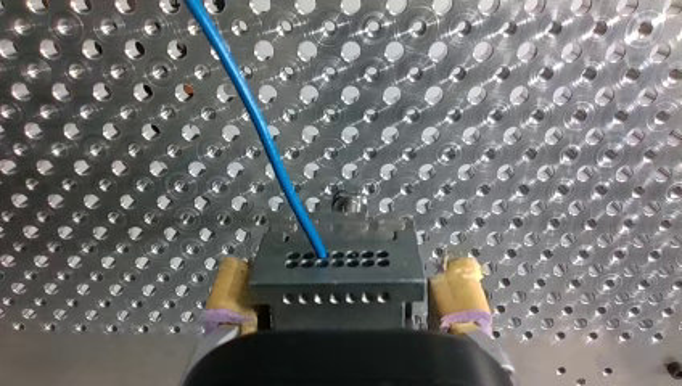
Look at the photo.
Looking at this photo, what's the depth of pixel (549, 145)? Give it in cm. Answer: 24.3
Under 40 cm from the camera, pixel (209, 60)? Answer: yes
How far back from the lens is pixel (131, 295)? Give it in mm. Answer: 294
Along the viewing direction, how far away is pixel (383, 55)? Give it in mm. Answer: 224
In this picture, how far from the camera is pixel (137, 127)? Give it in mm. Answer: 243
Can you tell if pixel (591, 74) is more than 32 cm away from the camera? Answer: no
